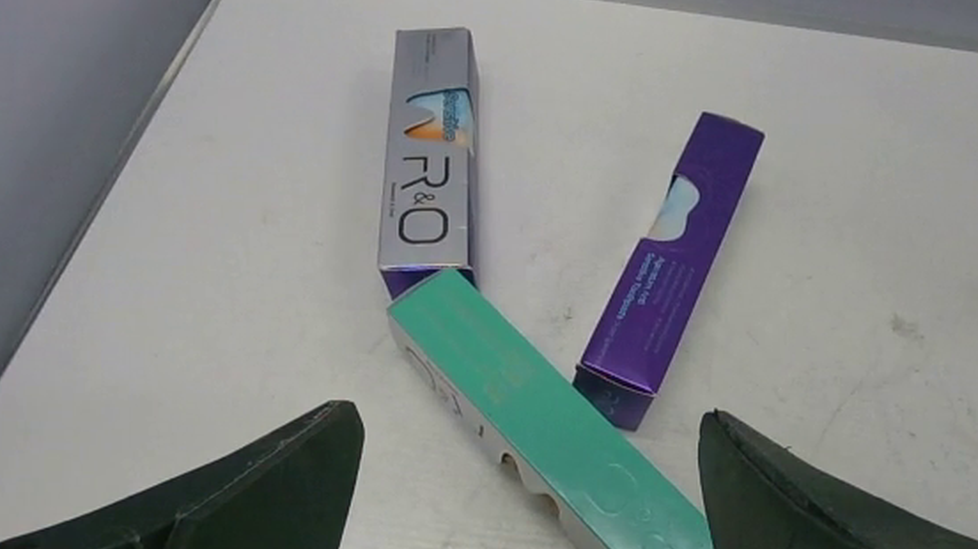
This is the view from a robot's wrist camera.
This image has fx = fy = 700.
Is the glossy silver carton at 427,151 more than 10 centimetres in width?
no
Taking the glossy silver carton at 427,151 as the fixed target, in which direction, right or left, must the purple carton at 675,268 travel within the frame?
left
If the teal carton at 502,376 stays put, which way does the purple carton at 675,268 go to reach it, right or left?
left
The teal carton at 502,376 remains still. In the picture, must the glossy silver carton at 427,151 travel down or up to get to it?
down
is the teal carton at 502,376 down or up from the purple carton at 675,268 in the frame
down
